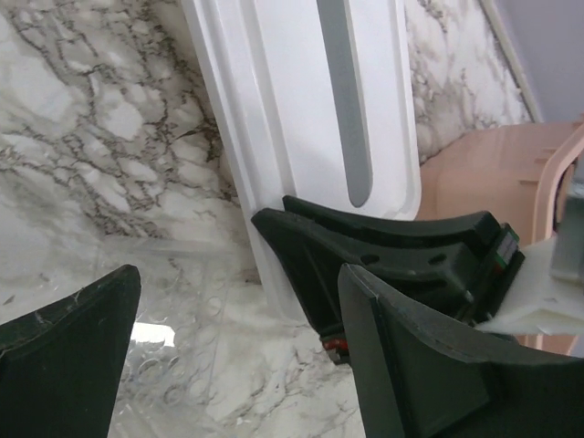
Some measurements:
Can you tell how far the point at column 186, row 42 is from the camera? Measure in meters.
0.244 m
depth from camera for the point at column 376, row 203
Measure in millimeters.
340 mm
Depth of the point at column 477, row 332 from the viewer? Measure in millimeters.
87 mm
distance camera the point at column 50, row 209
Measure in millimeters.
204 mm
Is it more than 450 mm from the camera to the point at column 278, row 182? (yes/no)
no
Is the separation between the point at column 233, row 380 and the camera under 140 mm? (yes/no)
no
